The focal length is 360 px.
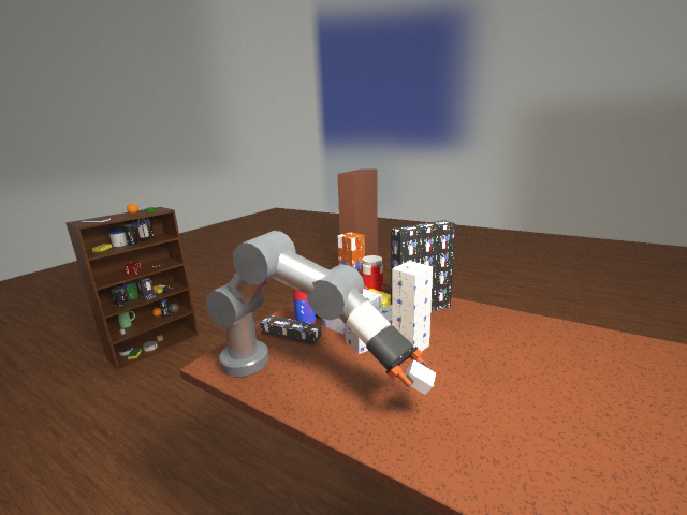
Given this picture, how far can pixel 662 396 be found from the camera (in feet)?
2.494

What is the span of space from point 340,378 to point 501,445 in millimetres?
364

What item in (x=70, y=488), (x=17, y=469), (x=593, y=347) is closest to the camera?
(x=593, y=347)

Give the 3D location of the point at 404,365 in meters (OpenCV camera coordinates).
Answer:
(0.152, 0.270, 0.897)

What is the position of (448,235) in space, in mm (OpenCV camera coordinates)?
(320, -67, 1095)

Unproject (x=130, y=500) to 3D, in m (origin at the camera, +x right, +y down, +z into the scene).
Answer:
(-0.858, 0.979, 1.441)

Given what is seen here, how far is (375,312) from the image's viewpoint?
2.446 feet

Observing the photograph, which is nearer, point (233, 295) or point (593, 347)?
point (233, 295)

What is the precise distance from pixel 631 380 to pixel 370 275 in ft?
2.416

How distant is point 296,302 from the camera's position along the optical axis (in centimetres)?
106.2

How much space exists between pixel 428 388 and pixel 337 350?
13.46 inches

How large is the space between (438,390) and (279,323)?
48.2 cm

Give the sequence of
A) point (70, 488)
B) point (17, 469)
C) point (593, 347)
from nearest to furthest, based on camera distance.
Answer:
point (593, 347) < point (70, 488) < point (17, 469)

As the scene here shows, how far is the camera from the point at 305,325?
103.4 centimetres

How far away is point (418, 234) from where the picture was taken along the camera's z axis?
104.8 centimetres

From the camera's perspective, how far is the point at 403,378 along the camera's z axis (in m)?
0.677

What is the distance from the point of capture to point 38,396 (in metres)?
2.067

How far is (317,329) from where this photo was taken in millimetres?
1013

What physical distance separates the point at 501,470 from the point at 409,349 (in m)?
0.251

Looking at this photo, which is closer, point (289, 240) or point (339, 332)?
point (289, 240)

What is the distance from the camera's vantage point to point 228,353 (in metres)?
0.916

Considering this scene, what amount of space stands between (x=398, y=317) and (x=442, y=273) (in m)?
0.286

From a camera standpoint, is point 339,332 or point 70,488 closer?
point 339,332
